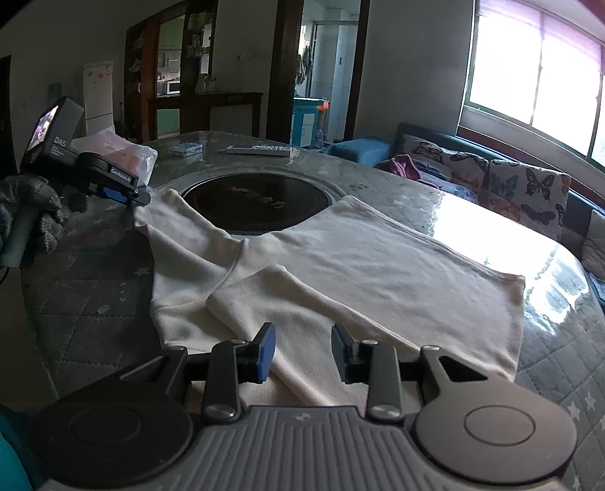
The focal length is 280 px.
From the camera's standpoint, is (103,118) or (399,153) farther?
(103,118)

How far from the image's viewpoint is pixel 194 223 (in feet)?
1.101

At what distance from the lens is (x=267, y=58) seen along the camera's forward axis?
204.0 cm

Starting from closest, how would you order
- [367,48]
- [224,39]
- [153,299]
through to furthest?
[153,299] < [367,48] < [224,39]

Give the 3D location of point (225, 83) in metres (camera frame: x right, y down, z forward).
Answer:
(-0.761, -1.781, 2.328)

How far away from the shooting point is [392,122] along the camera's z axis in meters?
1.823

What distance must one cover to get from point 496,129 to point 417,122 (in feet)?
2.958

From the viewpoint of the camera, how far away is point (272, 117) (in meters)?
2.377

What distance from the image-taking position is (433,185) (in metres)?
1.319

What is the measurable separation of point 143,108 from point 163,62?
3.840ft

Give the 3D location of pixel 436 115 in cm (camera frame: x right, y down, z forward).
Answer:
(96.1, -104.5, 163.7)

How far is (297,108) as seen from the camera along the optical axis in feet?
9.350

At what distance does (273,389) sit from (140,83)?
446.5 cm

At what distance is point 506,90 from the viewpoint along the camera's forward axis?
1.687 metres

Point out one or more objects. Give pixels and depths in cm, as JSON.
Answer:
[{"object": "sofa", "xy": [492, 181], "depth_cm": 142.9}]

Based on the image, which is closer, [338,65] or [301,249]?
[301,249]

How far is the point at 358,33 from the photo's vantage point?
5.188 feet

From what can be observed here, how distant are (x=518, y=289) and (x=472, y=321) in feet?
0.339
